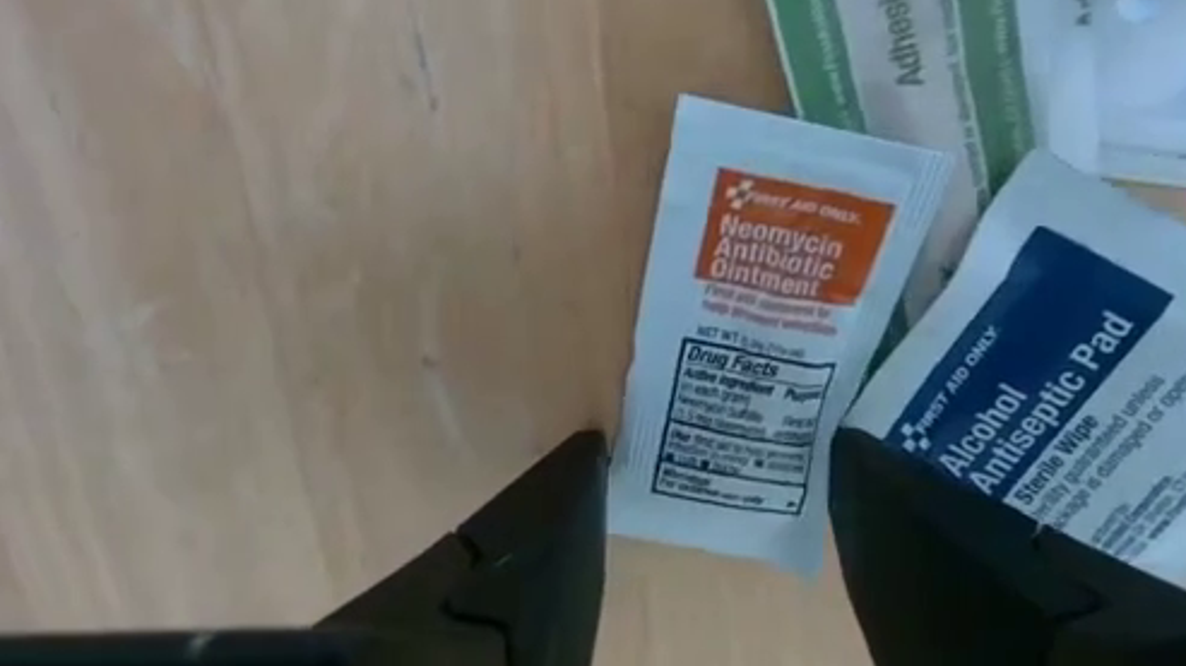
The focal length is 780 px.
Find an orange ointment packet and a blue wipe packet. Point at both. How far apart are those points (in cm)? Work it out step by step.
Orange ointment packet: pixel (763, 337), depth ≈ 10.2 cm
Blue wipe packet: pixel (1076, 400), depth ≈ 10.5 cm
Gap in the image plane ≈ 4.4 cm
Depth gap = 10.5 - 10.2 = 0.3 cm
Straight-line distance = √(gap in the image plane² + depth gap²) = √(4.4² + 0.3²) = 4.4 cm
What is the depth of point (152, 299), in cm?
10.1
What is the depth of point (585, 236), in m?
0.10
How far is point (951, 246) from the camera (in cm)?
9.9
